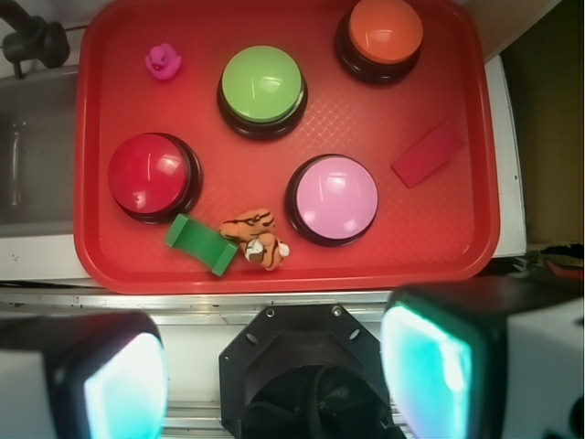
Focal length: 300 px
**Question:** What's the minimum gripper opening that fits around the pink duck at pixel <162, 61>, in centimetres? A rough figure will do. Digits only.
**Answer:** 3

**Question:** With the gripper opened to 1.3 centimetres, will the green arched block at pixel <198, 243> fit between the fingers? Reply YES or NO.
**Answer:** NO.

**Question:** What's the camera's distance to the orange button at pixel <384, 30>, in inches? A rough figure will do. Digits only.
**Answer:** 10

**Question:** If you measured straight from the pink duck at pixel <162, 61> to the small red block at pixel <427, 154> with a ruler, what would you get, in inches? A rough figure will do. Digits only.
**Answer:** 11

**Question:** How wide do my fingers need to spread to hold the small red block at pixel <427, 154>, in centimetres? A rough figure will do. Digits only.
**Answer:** 3

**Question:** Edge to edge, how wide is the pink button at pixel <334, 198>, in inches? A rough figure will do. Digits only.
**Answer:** 3

